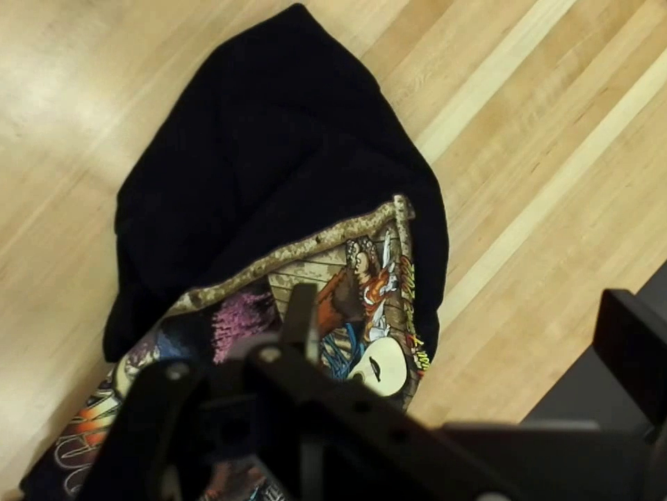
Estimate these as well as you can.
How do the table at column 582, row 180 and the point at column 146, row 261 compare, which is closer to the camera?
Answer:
the point at column 146, row 261
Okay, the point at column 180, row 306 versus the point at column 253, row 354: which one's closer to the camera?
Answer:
the point at column 253, row 354
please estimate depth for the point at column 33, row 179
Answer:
34.2 centimetres
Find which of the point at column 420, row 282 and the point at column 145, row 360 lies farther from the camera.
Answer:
the point at column 420, row 282
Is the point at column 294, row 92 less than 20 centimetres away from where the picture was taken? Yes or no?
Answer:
no
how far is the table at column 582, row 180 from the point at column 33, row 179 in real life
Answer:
44.6 centimetres
